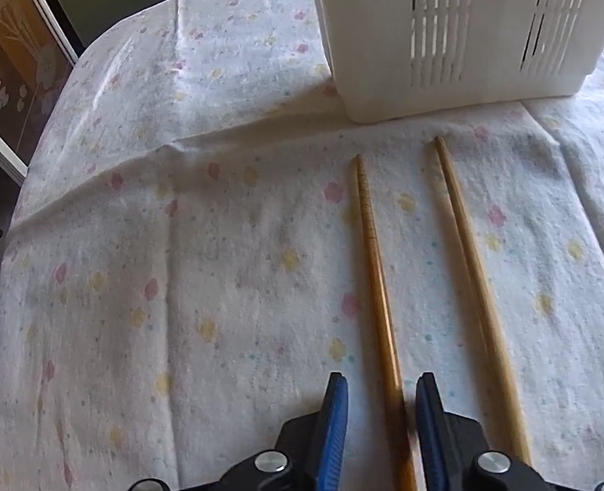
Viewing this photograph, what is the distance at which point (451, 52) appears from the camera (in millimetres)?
147

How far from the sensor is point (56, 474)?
0.438 ft

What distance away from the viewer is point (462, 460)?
0.236 ft

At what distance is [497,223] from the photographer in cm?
14.6

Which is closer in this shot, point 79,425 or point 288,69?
point 79,425

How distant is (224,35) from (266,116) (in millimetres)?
113

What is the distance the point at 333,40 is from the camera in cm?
14.5

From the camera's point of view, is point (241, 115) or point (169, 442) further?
point (241, 115)

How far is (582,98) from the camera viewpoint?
169mm

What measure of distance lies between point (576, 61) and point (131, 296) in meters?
0.234

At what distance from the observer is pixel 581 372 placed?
110 millimetres

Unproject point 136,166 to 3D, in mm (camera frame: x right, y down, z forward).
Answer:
(-90, -43, 202)

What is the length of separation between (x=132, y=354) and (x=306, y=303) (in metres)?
0.076

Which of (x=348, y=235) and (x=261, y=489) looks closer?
(x=261, y=489)

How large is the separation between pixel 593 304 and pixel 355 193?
0.346 feet

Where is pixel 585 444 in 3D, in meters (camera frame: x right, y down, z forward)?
(0.093, 0.066, 0.098)

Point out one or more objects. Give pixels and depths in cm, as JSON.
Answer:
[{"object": "paler wooden chopstick", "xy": [482, 290], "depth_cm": 13.1}, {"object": "white flower-print tablecloth", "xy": [173, 265], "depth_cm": 16.8}]

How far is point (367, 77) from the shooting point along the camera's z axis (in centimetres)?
15.9
